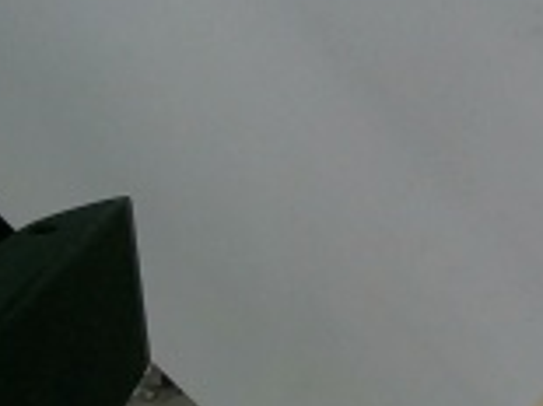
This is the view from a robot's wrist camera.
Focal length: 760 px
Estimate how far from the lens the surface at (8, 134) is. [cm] 33.3 cm
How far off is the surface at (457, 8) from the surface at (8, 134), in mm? 190 mm
